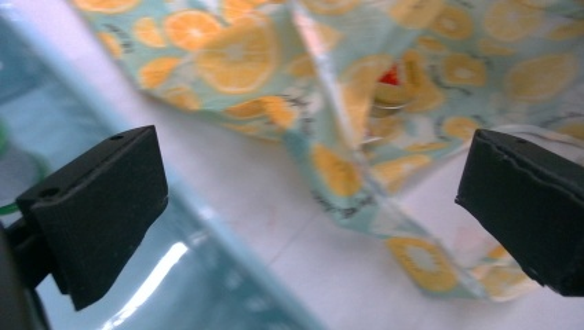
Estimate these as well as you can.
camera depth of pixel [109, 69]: 219 millimeters
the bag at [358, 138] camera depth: 150 millimeters
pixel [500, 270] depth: 210 millimeters
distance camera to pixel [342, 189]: 156 millimeters
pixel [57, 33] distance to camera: 224 millimeters
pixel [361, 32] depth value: 148 millimeters
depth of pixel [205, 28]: 252 millimeters
